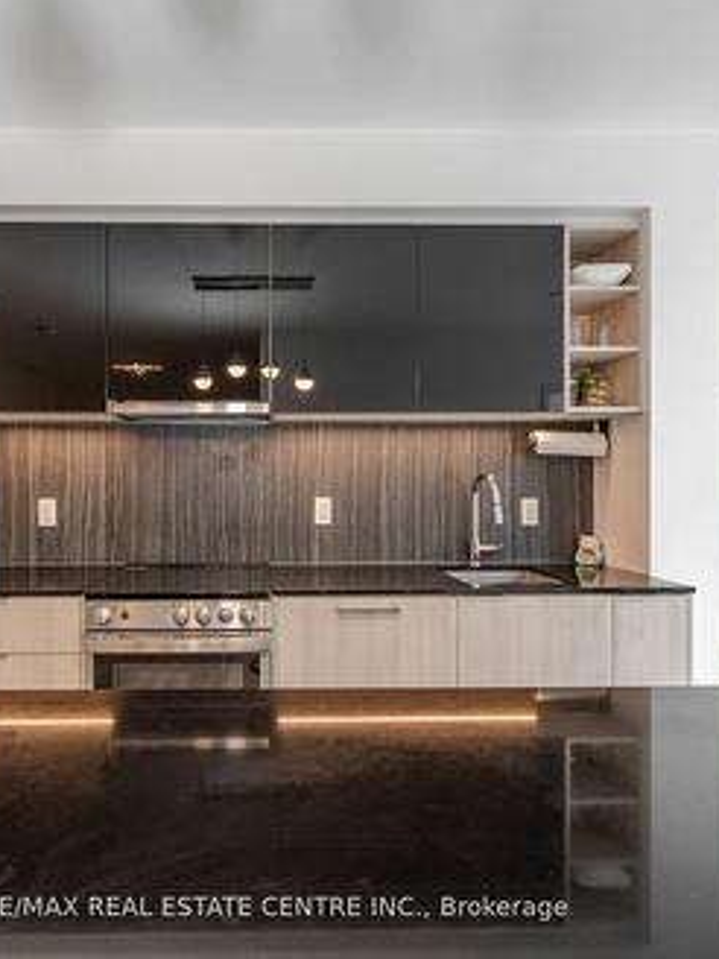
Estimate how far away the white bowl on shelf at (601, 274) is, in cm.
335.7
